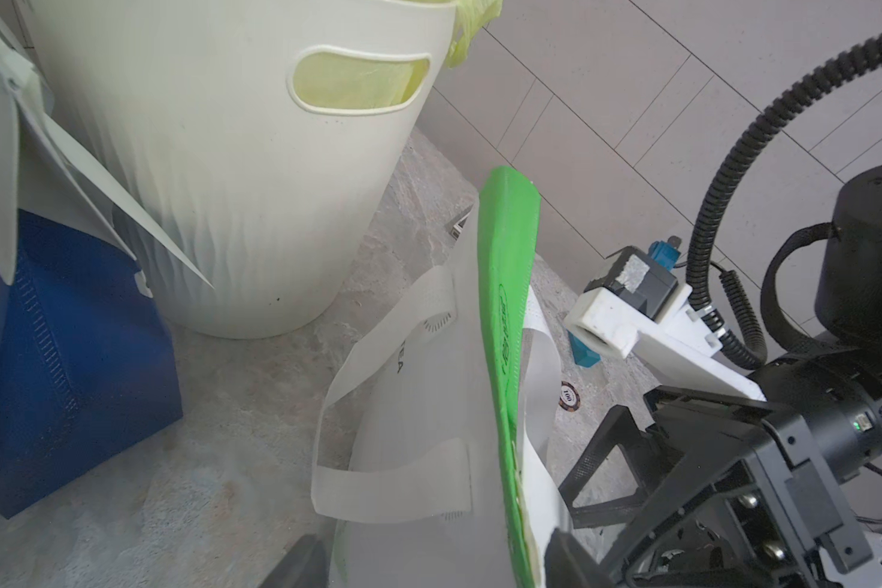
What's the distance from the claw tips to the bag located at (445, 503) in centimeters?
=> Around 6.1cm
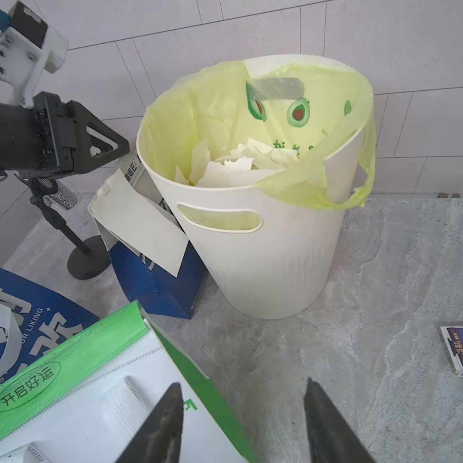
What's the distance from the claw tips to the pale round plastic bin located at (268, 264) in centimeters?
=> Around 22.8cm
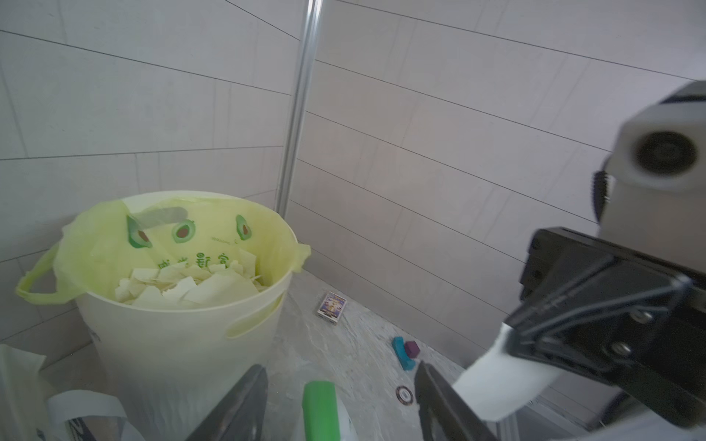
What's the distance from the claw tips to the paper located at (503, 380) in centimeters?
=> Around 12.7cm
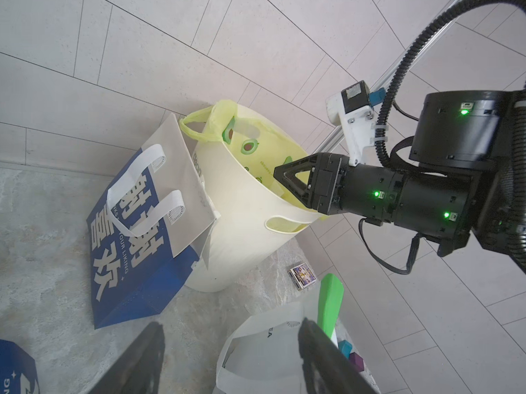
What's the distance from the claw tips to the bag located at (149, 222) in centimeters?
=> Around 24.5cm
